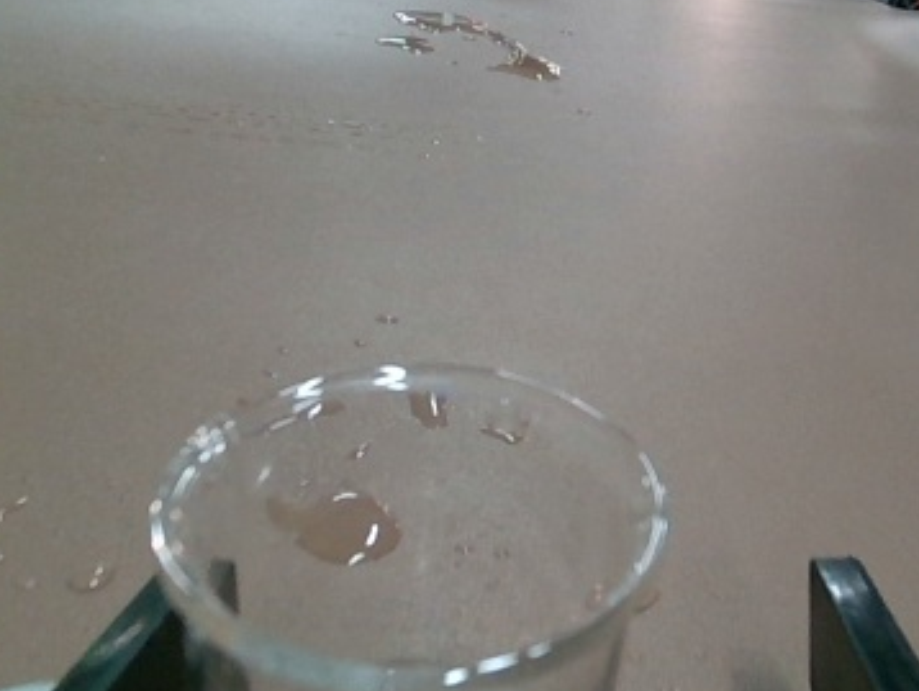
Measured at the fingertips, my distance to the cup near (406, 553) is 2.4 cm.
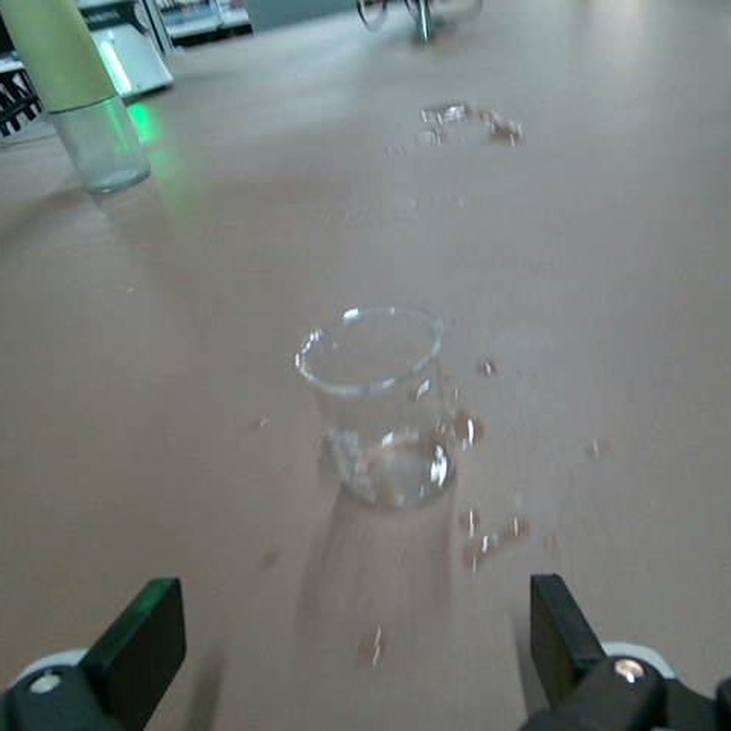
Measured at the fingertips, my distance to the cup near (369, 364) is 14.8 cm.
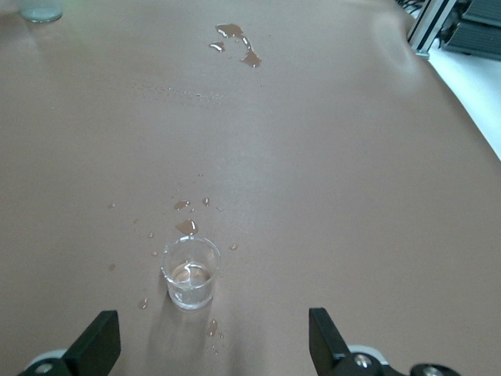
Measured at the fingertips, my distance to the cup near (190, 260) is 18.0 cm.
